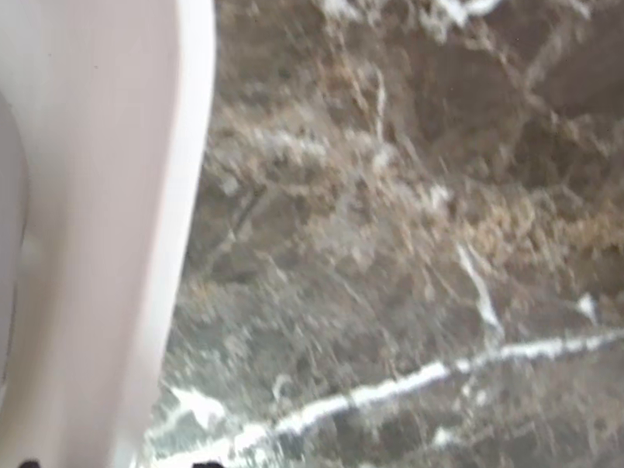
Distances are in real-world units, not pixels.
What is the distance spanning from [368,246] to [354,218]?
1.1cm

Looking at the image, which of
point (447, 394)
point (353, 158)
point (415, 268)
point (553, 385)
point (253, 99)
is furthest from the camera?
point (553, 385)

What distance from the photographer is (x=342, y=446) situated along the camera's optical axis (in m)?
0.20

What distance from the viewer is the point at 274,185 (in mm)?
161

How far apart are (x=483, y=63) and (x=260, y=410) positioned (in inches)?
4.95

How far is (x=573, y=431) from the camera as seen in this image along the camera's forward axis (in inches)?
10.01

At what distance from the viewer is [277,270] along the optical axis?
0.17m

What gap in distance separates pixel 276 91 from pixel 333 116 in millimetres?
21

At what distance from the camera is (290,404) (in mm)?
181

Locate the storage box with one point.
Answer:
(173,53)

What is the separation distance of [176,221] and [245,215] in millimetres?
88

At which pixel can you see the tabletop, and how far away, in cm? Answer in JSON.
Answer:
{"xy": [524, 135], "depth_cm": 20.8}

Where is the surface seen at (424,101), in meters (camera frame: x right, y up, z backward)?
(0.032, 0.039, -0.183)

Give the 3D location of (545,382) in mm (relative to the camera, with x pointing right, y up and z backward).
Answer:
(79, -50, -240)

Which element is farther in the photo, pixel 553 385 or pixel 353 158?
pixel 553 385

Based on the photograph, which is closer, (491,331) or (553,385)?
(491,331)

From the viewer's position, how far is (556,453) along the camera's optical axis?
9.94 inches

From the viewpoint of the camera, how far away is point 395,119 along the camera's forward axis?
0.18 metres

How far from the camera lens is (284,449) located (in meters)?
0.18
